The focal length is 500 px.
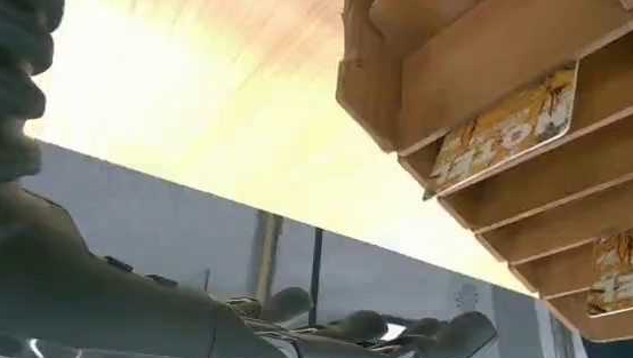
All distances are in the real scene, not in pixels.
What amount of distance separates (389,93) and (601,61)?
0.084 metres

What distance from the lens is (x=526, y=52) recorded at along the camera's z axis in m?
0.158

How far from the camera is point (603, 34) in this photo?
133 millimetres

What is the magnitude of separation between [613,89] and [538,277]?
0.108 metres

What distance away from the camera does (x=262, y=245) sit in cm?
116.0

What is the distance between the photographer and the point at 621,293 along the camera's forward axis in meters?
0.162

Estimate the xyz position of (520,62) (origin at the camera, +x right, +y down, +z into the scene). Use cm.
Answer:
(6.8, -3.9, 15.9)

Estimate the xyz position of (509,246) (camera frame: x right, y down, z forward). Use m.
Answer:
(0.090, 0.031, 0.220)

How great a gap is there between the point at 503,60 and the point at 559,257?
10.6 centimetres

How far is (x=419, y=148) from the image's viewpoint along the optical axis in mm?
195

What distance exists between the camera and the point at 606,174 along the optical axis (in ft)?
0.551

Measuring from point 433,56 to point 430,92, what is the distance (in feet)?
0.061

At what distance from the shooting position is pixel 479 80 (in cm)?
17.4

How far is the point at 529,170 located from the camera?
199mm

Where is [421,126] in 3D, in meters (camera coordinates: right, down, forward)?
(0.042, -0.021, 0.194)

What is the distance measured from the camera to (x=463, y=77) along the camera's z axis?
0.603 ft

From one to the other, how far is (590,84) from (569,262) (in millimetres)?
93
